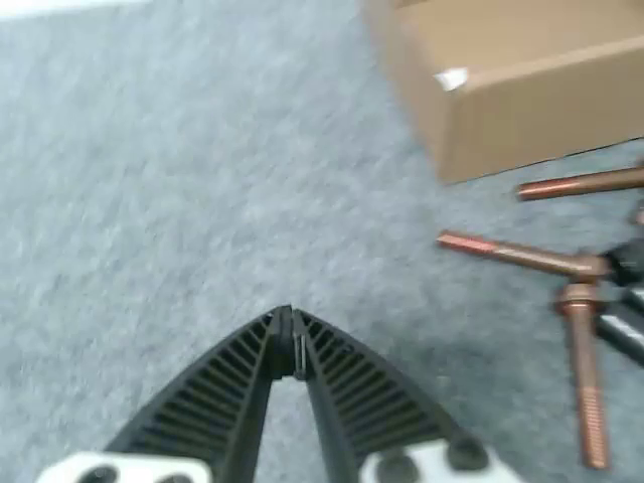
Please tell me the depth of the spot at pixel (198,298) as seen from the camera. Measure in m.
0.233 metres
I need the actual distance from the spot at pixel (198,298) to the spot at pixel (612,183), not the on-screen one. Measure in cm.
22.1 centimetres
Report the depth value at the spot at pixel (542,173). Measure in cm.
25.4 centimetres
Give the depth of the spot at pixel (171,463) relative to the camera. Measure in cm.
7.3 centimetres
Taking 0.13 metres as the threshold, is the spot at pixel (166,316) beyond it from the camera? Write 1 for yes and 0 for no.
1
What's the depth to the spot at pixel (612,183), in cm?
23.6 centimetres
